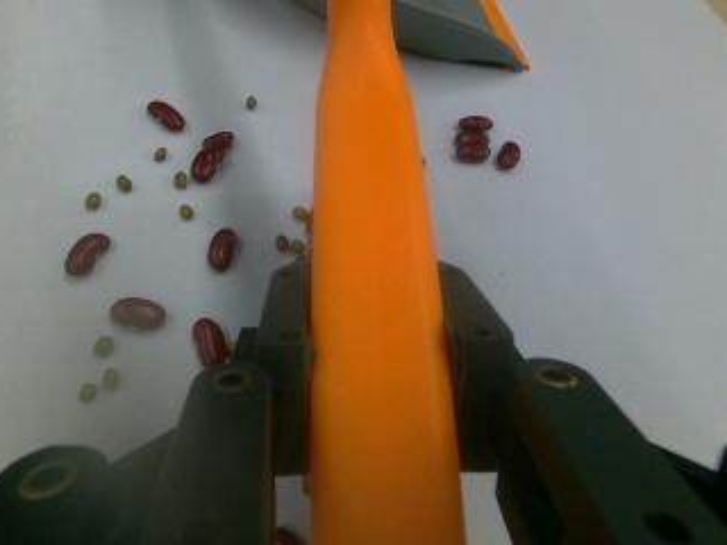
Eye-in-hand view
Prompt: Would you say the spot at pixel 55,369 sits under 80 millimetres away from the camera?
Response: No

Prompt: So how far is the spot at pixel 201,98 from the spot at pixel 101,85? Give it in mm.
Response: 37

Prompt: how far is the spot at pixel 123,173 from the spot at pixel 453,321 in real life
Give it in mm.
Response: 131

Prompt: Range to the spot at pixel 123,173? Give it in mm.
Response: 161

